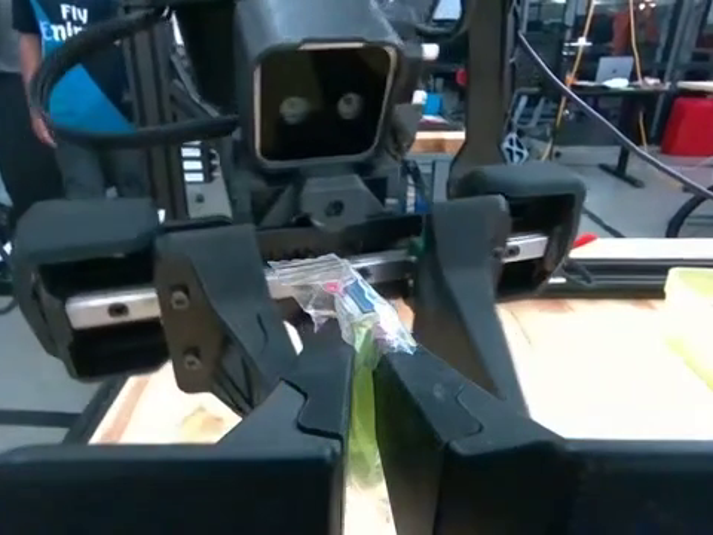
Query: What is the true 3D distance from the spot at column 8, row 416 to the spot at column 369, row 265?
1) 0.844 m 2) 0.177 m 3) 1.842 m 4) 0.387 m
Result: 3
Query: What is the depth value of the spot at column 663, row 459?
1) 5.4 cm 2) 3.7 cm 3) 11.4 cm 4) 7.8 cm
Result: 2
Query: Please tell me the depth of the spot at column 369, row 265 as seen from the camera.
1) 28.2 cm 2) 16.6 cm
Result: 2
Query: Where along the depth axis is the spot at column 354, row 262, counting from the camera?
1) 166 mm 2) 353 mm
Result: 1
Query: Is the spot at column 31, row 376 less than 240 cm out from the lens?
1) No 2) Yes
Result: 2
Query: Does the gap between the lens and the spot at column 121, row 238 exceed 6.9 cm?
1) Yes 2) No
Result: 1
